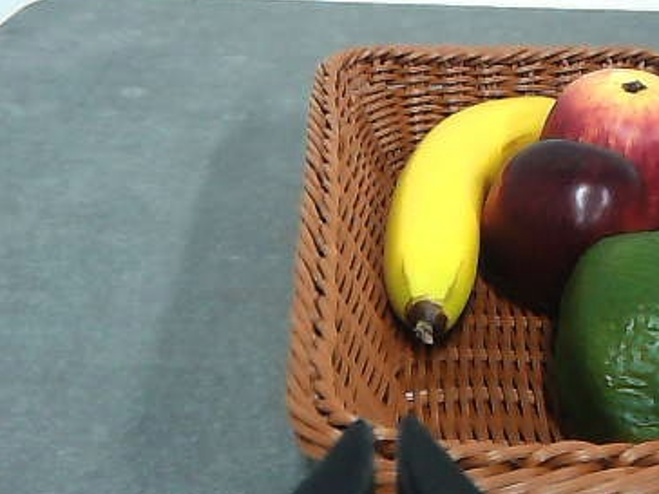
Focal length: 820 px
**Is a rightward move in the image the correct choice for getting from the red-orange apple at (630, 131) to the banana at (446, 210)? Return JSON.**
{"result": "no"}

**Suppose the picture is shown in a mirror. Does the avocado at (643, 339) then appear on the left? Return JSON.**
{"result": "yes"}

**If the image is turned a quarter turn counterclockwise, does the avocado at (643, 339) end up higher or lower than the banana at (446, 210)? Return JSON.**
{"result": "higher"}

